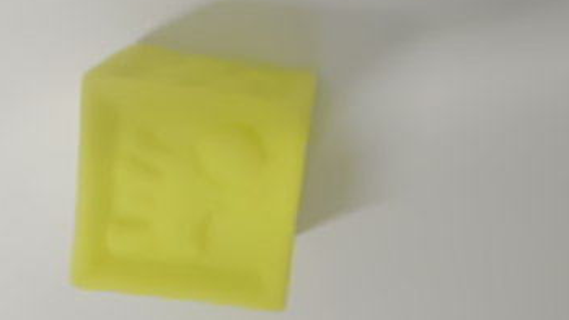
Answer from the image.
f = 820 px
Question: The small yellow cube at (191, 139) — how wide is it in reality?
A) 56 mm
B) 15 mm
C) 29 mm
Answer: A) 56 mm

